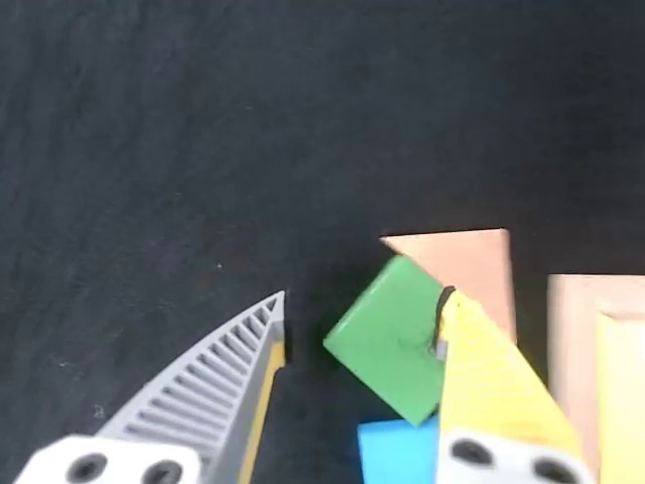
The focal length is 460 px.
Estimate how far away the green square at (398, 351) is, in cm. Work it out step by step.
Actual span ≈ 3.1 cm
Endpoints: (368, 387), (438, 305)
Span in the image = √((438 − 368)² + (387 − 305)²) = 108 px
Depth = focal length × actual span ÷ span in the image = 460 × 3.1 ÷ 108 = 13.2 cm
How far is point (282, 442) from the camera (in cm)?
13.8
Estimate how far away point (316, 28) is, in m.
0.14
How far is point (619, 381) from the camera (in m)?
0.13
